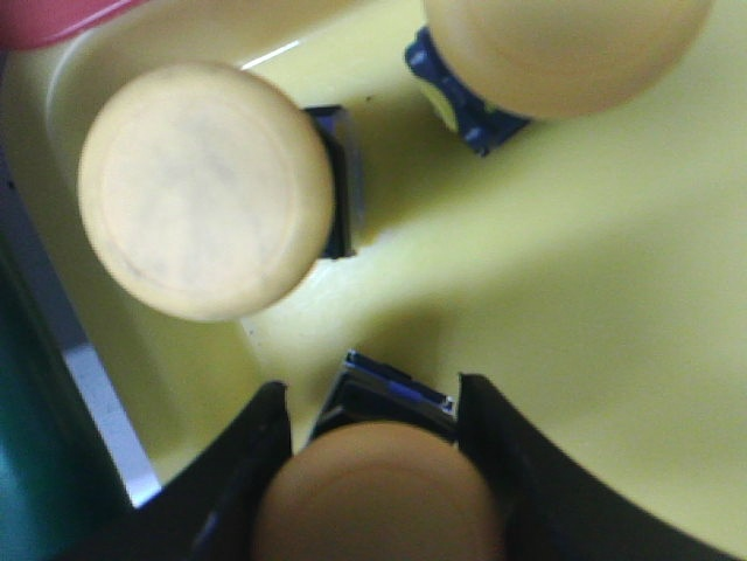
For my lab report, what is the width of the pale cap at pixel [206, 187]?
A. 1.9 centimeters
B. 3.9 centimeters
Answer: B.
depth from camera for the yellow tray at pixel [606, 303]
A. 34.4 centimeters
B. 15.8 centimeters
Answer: B.
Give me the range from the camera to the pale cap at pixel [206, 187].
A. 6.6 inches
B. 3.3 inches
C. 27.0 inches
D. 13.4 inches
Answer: B.
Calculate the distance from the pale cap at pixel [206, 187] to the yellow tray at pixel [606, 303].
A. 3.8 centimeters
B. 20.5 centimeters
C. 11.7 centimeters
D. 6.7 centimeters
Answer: C.
